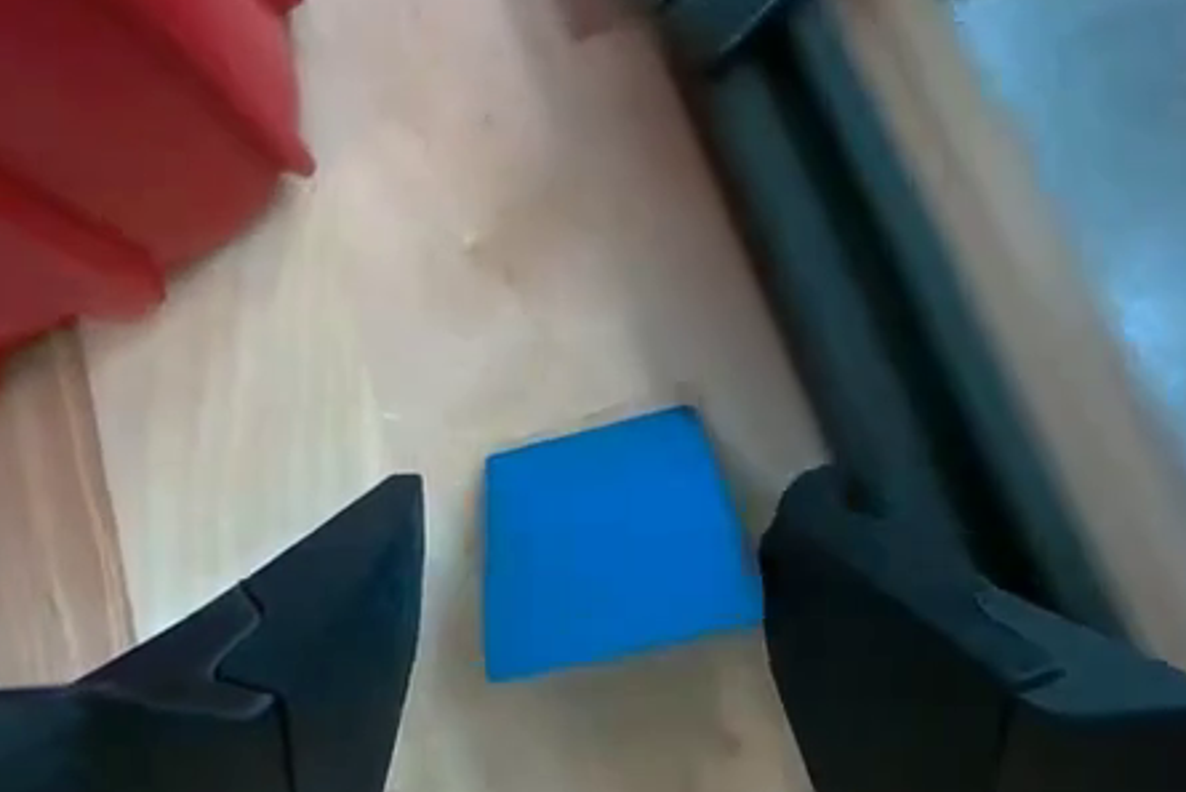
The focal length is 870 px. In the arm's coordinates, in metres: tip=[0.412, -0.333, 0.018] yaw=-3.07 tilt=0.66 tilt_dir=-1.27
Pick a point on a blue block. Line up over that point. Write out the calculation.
Blue block: at (606, 542)
Where the gripper would land: (607, 521)
Gap right in the image ≈ 0.000 m
Gap up in the image ≈ -0.003 m
Image right, in the arm's axes = (cos(yaw), sin(yaw)) = (cos(-3.07), sin(-3.07)) = (-0.997, -0.072)
Image up, in the arm's axes = (-sin(yaw), cos(yaw)) = (0.072, -0.997)
Move = gap right × image right + gap up × image up = 0.000 × (-0.997, -0.072) + (-0.003) × (0.072, -0.997) = (0.000, 0.003) m
New position = tip + move = (0.412, -0.333) + (0.000, 0.003) = (0.412, -0.330) m
Length of the move = √(0.000² + 0.003²) = 0.003 m
Lined up before moving (within 0.02 m)? 0.003 < 0.02, so yes
